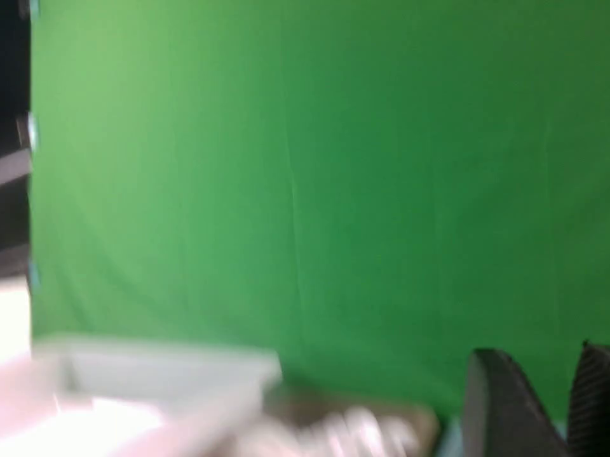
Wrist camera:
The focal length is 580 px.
Query: how far past the surface at x=520, y=26 is the surface at x=194, y=301, depth-wise
(Unit: centimeters) Answer in JSON.
Result: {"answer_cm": 21.0}
Query: What's the length of the vector from the surface at x=200, y=360 to the surface at x=194, y=301? (Unit: centimeters) Answer in JSON.
Result: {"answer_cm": 8.4}
Query: Estimate the camera's range to the surface at x=200, y=360. (Unit: centimeters) Answer in JSON.
Result: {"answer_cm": 79.4}
